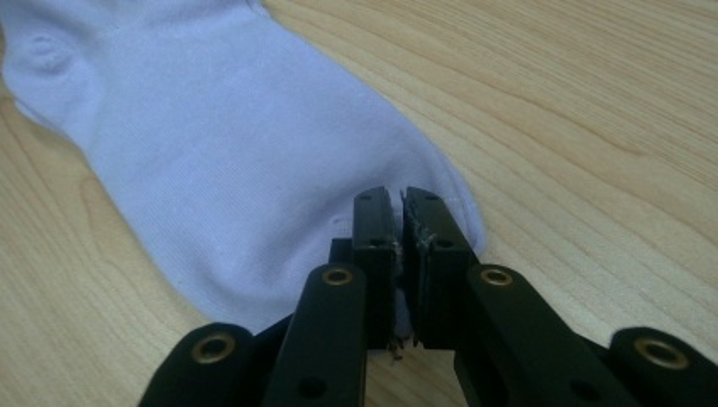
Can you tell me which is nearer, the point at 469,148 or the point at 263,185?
the point at 263,185

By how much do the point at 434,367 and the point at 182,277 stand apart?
7.1 centimetres

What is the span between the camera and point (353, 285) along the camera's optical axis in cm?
6.8

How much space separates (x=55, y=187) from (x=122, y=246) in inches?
1.51

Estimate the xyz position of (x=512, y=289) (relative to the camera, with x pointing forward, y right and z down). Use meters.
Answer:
(0.067, 0.028, 0.016)

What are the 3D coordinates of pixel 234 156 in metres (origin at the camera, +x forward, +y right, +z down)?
(0.104, -0.035, -0.013)

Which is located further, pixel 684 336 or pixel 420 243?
pixel 684 336

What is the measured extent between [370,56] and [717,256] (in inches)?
5.26

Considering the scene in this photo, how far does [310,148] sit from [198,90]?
0.146 ft

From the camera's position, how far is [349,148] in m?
0.101

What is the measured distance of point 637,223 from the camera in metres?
0.116

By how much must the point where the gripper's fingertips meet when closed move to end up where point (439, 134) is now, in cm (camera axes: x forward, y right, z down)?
(2.0, 2.0, -3.1)

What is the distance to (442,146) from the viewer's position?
0.427ft

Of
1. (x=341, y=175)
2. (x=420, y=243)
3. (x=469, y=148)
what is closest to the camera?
(x=420, y=243)

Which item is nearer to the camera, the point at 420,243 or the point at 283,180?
the point at 420,243

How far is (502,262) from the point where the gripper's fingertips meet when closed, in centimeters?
3.7

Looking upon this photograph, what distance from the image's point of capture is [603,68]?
14.1cm

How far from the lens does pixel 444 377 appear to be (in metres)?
0.100

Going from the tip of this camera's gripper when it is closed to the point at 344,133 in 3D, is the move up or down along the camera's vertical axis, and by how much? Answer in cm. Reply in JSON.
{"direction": "up", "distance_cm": 2.6}

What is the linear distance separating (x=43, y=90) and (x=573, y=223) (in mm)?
178

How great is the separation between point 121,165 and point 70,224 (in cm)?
4.0

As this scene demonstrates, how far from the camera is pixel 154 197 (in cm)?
10.0

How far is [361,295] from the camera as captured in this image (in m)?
0.065

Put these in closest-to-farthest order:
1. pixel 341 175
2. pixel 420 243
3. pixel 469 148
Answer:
pixel 420 243 < pixel 341 175 < pixel 469 148

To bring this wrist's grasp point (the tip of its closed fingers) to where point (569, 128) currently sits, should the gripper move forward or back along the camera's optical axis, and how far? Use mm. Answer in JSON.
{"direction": "forward", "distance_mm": 19}

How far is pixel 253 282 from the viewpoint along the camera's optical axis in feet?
0.296

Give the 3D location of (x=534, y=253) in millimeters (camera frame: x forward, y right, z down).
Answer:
(114, 55, 16)
